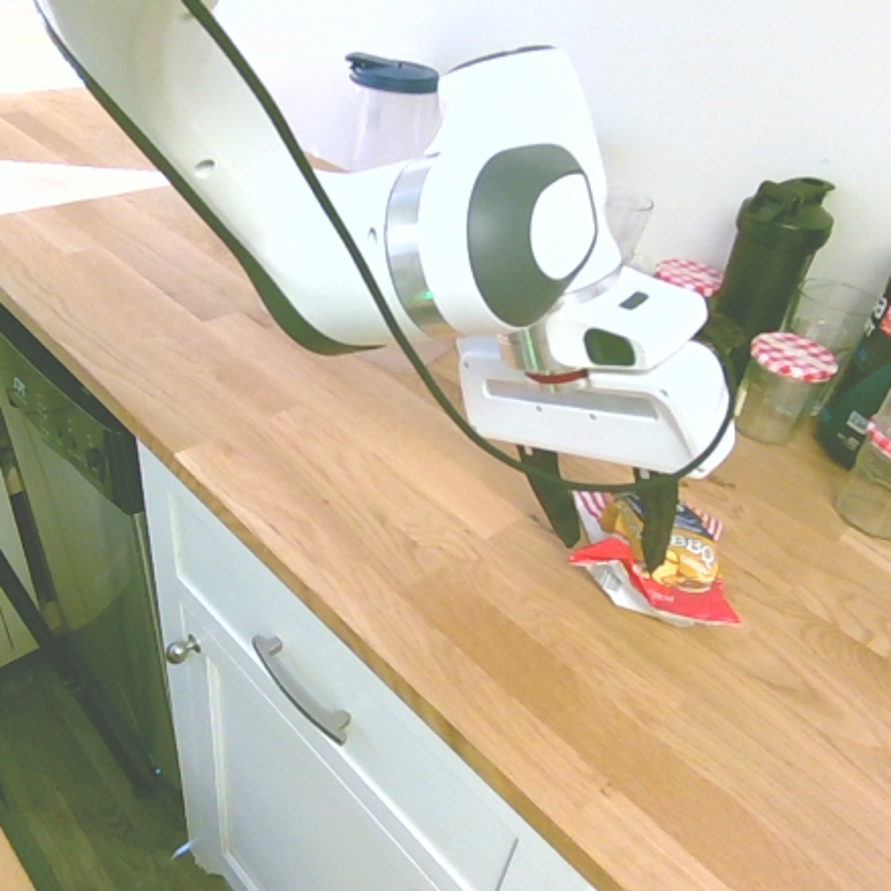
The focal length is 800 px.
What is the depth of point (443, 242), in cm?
37.2
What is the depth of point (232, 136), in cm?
37.8
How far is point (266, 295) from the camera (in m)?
0.442
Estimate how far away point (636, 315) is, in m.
0.456
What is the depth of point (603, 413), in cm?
50.5
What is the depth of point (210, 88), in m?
0.360
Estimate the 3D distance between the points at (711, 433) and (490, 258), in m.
0.185
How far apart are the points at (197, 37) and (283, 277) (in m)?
0.137
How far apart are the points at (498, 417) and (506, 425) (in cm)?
0.9
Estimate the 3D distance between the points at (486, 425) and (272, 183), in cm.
25.8
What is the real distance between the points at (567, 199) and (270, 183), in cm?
14.9
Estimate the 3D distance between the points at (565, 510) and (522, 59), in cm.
32.1
